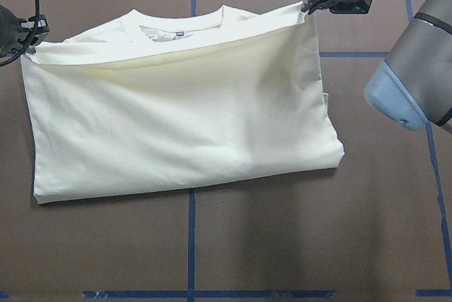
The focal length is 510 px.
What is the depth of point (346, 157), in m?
0.829
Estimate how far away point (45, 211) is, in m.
0.795
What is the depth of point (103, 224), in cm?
79.1
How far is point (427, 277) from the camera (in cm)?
76.6
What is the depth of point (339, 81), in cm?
88.6
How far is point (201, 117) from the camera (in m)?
0.846
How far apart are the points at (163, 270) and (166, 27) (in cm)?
42.0
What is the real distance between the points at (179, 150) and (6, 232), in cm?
29.7
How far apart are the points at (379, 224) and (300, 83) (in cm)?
25.7
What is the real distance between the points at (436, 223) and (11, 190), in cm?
67.7
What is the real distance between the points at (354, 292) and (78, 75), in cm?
54.9
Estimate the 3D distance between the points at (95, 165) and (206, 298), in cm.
26.4
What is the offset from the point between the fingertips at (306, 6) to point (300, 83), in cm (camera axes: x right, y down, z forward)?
0.1, 11.7, 5.7
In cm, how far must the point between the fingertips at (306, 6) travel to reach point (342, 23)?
16.3
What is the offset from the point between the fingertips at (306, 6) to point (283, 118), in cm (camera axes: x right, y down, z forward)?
-3.1, 17.5, 4.0
